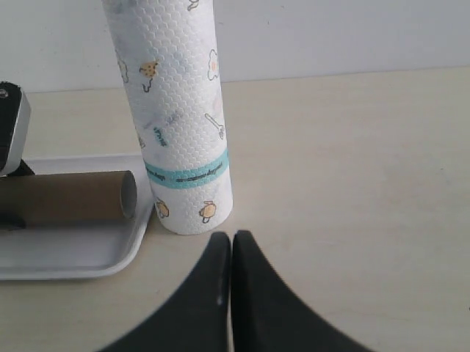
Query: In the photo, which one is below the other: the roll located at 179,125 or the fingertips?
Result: The fingertips
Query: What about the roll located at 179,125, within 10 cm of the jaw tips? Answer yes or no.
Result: No
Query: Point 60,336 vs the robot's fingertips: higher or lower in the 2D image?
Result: Lower
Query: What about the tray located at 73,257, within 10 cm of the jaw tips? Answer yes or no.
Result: No
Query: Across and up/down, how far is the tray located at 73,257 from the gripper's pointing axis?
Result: 15.3 cm left and 13.9 cm down
